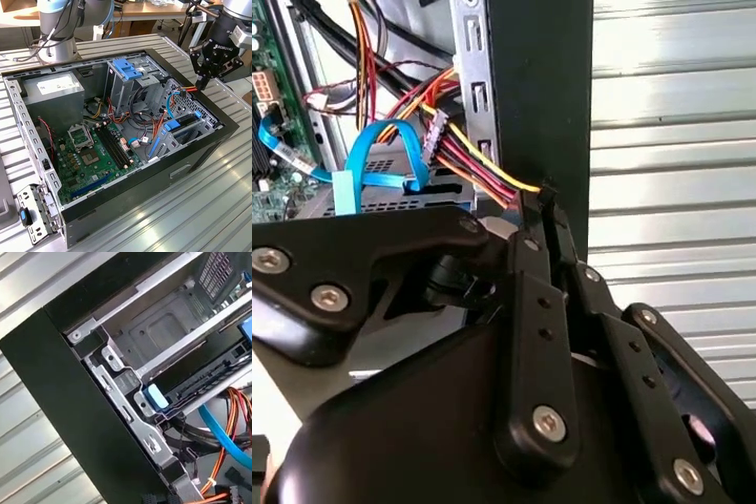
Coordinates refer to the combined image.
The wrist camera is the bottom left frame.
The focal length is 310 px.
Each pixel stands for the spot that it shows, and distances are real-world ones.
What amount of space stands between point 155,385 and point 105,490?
2.81 inches

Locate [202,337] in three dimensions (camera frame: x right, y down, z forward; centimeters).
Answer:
(4.9, -2.6, 19.9)

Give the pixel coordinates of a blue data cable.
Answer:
(227, 441)

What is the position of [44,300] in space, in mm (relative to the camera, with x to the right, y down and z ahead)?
(-94, -90, 367)

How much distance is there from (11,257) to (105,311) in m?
0.240

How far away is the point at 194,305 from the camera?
1.141ft

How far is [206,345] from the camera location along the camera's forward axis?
0.650ft

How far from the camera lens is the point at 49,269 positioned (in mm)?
368

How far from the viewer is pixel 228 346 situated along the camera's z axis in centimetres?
19.7

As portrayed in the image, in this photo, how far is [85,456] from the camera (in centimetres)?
18.2

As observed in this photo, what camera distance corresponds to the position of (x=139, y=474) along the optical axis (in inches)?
7.04

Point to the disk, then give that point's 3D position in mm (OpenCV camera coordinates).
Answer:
(206,375), at (52, -1, 198)

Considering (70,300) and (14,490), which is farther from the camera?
(14,490)

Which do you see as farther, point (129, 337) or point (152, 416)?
point (129, 337)

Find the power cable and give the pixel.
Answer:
[210, 503]

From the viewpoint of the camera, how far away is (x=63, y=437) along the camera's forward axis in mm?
183

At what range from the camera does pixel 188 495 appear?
7.09 inches

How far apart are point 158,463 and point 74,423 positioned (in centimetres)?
5.5

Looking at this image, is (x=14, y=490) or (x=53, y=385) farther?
(x=14, y=490)

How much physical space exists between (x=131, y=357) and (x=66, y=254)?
0.142 metres
